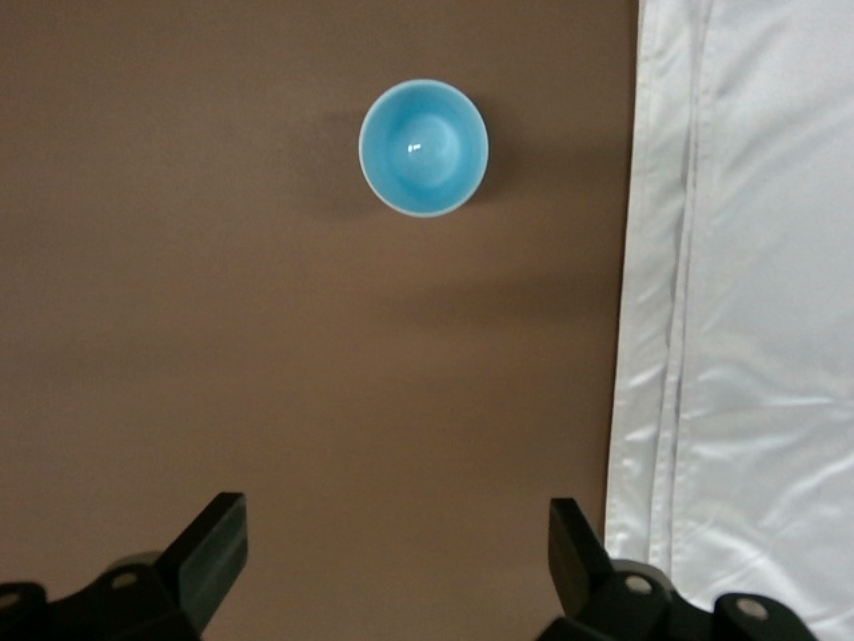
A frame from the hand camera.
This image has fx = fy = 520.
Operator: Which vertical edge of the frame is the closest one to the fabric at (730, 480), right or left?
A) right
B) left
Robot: A
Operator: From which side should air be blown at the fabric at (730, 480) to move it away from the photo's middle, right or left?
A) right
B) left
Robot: B
